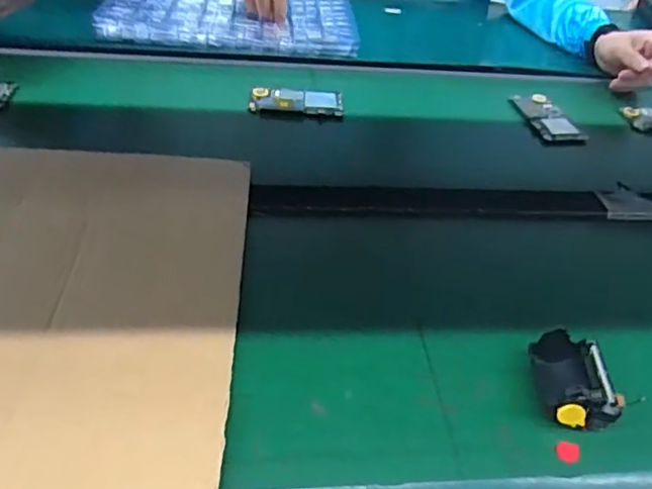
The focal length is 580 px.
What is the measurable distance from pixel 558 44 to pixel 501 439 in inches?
32.01

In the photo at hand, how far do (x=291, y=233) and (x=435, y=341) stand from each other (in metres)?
0.18

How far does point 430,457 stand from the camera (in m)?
0.43

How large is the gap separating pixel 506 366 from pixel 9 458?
373 mm

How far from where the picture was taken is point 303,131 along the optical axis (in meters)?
0.77

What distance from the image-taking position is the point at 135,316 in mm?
479

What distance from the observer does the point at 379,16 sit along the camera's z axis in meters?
1.08

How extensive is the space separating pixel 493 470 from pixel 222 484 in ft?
0.63

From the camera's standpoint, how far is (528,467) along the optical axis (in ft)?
1.39

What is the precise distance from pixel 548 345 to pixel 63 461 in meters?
0.38

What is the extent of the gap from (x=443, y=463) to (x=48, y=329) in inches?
12.63

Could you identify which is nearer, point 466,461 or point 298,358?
point 466,461

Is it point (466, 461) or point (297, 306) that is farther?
point (297, 306)

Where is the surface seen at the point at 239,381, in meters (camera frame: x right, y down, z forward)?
(-0.067, 0.106, 0.449)

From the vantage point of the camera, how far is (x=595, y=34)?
0.95 metres

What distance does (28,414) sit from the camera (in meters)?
0.41

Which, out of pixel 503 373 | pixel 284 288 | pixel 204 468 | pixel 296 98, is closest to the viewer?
pixel 204 468

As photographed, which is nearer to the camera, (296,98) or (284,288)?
(284,288)

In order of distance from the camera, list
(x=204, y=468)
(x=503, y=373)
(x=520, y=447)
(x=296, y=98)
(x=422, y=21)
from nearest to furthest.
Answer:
(x=204, y=468) < (x=520, y=447) < (x=503, y=373) < (x=296, y=98) < (x=422, y=21)

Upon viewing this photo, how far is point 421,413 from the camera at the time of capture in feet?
1.48

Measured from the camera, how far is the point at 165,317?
482mm

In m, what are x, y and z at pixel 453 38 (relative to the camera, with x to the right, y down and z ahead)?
(0.242, -0.392, 1.106)

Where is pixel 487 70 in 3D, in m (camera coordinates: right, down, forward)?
(0.257, -0.277, 0.924)
